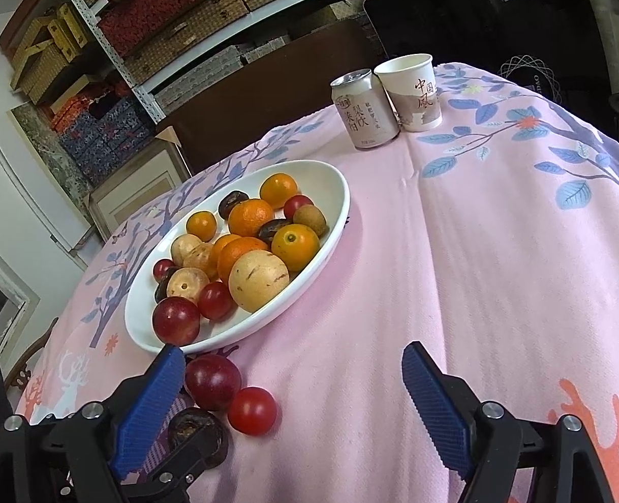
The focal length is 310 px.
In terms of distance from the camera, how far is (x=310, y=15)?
94.1cm

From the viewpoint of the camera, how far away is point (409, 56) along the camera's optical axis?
0.323 metres

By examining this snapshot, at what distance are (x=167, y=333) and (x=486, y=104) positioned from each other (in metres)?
0.414

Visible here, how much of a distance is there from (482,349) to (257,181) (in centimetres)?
31.7

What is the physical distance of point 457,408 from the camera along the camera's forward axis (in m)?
0.073

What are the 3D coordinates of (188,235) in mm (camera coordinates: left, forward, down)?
(132, 326, -18)

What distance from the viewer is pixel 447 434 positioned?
0.071 m

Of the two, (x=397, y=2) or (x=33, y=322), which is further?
(x=33, y=322)

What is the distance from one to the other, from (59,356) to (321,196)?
0.447 metres

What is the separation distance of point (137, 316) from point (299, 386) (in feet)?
0.630

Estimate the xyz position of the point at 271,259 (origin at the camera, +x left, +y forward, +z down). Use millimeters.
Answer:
(25, 205, 5)

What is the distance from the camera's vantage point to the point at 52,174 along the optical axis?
1151mm

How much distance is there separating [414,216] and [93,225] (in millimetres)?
1661

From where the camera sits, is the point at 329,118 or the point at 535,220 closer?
the point at 535,220

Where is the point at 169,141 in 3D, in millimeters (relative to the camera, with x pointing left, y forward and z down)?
(553, 1112, -447)

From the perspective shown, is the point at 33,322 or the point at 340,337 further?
the point at 33,322

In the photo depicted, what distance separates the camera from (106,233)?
4.410ft

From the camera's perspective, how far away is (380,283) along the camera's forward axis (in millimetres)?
214

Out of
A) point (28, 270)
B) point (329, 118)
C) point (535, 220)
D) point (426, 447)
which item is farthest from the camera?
point (28, 270)

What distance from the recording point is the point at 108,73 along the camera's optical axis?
1.282 metres

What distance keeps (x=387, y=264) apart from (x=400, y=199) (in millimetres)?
78

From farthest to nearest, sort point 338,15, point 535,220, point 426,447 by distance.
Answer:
point 338,15 > point 535,220 > point 426,447

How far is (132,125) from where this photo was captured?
1.185 meters
